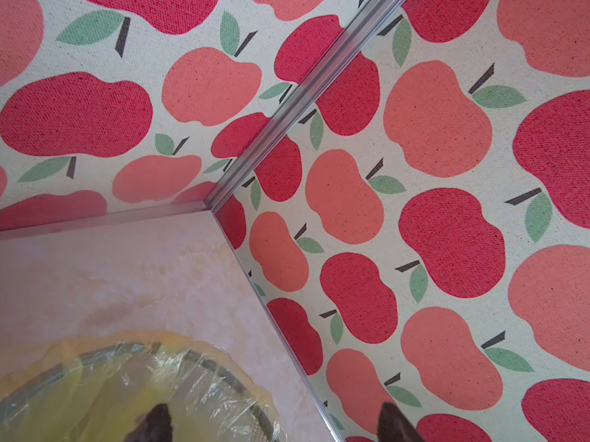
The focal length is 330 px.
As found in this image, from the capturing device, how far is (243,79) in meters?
0.544

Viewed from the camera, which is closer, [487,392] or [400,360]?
[487,392]

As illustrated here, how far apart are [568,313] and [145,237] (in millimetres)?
707

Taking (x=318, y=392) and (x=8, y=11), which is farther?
(x=318, y=392)

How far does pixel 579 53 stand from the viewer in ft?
1.548

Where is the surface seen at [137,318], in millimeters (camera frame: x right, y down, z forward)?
(-257, 148, 504)

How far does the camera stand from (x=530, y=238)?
52.0 centimetres

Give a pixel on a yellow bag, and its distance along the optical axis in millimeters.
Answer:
(117, 405), 213 millimeters

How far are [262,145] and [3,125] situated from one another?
45.9cm

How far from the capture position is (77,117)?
0.396m

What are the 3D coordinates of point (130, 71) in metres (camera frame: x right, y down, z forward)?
(-0.205, -0.173, 0.398)

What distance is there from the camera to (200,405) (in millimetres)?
229

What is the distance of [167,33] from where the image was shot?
39.1 cm

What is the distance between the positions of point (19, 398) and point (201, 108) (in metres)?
0.457

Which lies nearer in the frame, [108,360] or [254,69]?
[108,360]

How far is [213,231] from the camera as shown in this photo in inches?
29.13

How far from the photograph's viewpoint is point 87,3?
0.311 metres

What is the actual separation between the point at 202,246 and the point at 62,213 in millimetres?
262
